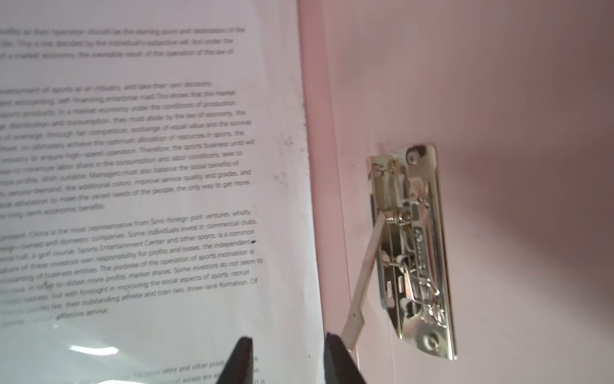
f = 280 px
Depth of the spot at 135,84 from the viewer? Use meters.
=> 0.15 m.
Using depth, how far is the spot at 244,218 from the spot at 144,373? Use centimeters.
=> 10 cm.
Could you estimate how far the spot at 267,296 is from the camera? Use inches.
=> 7 in.
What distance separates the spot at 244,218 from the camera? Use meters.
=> 0.16 m.
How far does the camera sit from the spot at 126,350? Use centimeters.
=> 15 cm.
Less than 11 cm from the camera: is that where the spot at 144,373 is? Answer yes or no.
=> No.
